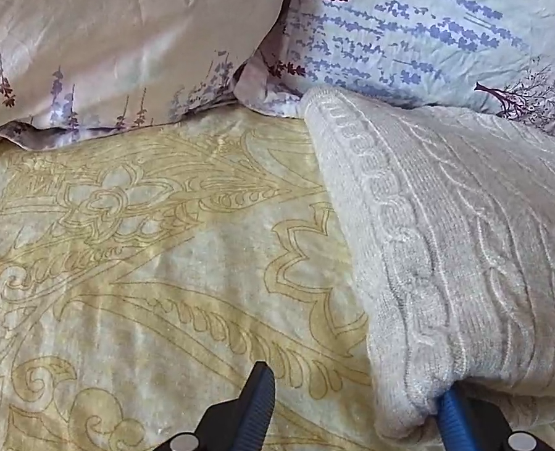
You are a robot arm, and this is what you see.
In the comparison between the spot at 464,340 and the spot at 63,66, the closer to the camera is the spot at 464,340.
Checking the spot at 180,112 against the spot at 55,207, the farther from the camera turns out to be the spot at 180,112.
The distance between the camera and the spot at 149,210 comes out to 197 mm.
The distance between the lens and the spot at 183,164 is 229 mm.
